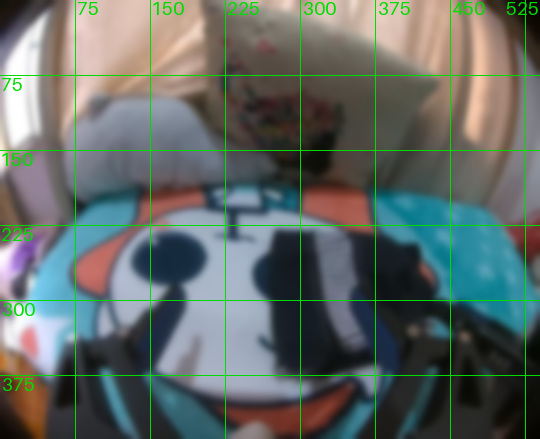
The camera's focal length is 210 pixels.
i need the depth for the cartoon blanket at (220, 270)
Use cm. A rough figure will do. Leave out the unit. 23
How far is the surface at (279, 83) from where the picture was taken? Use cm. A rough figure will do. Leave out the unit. 22
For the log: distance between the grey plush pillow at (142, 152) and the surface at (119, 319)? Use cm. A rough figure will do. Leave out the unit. 24
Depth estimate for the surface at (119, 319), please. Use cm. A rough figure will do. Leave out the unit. 16
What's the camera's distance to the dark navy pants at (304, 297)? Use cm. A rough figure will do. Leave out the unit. 17
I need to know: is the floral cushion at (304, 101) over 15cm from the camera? Yes.
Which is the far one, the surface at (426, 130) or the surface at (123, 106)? surface at (426, 130)
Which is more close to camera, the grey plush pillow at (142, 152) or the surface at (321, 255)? surface at (321, 255)
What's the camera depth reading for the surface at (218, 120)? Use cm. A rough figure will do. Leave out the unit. 30
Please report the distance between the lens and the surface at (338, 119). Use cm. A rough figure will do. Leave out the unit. 25
